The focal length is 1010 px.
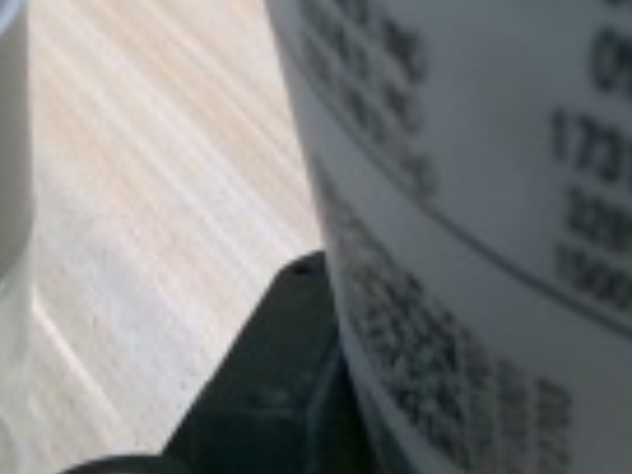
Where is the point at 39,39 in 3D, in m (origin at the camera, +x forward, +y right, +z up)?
(0.251, -0.062, 0.046)

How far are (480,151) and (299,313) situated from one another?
44 mm

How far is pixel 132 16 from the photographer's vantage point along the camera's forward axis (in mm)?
264

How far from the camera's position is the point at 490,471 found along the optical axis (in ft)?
0.215

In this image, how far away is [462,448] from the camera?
6.6cm

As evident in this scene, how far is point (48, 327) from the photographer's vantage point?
20.0cm

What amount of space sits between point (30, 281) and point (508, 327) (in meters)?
0.164

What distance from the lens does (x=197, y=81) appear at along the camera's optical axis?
0.830 ft

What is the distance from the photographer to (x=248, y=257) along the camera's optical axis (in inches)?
8.66

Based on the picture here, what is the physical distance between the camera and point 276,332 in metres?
0.087

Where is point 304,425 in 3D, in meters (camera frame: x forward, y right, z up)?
(0.074, -0.001, -0.013)

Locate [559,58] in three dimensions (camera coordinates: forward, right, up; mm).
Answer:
(43, 11, 8)

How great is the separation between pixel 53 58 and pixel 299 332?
178mm

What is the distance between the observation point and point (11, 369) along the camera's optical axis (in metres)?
0.193

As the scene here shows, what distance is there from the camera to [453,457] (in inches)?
2.68
